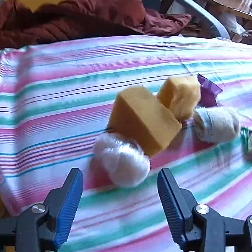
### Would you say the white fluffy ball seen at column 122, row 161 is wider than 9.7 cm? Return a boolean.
False

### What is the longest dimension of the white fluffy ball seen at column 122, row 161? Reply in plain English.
Somewhere around 7.0 cm.

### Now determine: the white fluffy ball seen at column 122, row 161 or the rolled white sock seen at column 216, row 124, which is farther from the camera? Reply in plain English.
It's the rolled white sock.

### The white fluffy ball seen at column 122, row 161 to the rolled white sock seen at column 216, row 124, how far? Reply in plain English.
Somewhere around 14.1 cm.

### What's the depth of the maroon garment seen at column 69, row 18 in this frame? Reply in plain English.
Maybe 40.3 cm.

